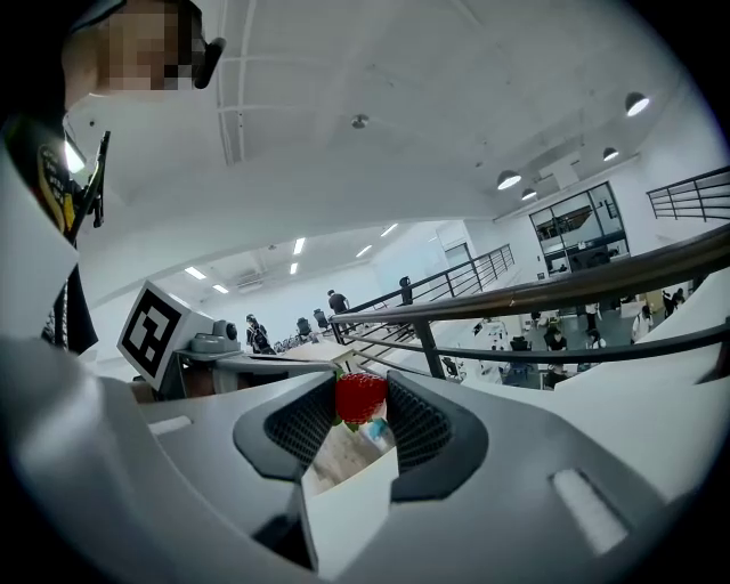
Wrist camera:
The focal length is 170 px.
Between point 333,157 and the strawberry @ 359,396, the distance is 3.20 m.
The distance between the lens and point 356,222 is 2.47 m.
Between the strawberry @ 359,396 and point 493,278, the object deeper in the scene is point 493,278.
The actual distance between point 356,222 and point 493,278 is close to 4.60 m.
The depth at point 367,146 is 2.60 m.
Seen from the camera, point 407,147 lies at a depth of 2.79 m.
The photo places point 508,250 at a depth of 5.51 m.
